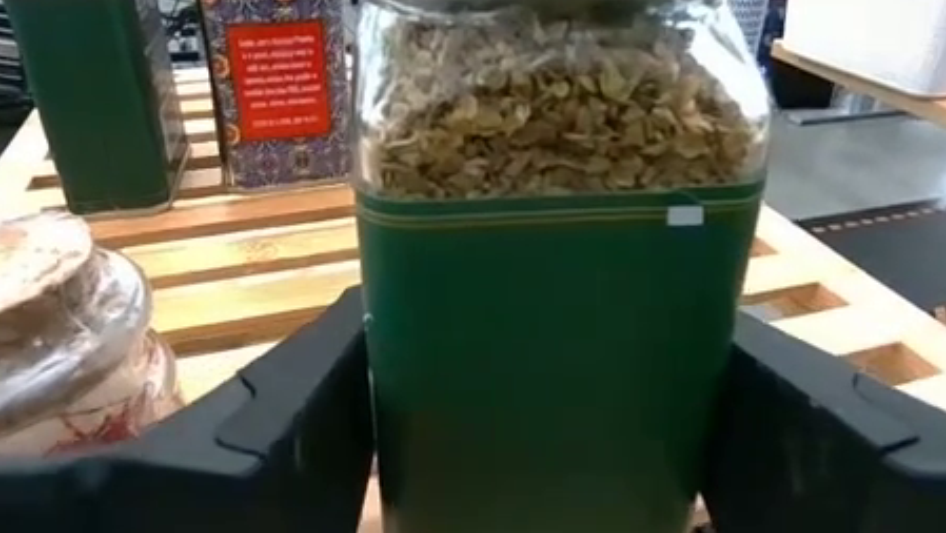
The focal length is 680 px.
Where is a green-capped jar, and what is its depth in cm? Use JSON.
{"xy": [557, 255], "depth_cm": 6.6}
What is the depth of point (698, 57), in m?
0.063
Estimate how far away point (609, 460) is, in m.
0.078
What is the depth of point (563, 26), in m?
0.060
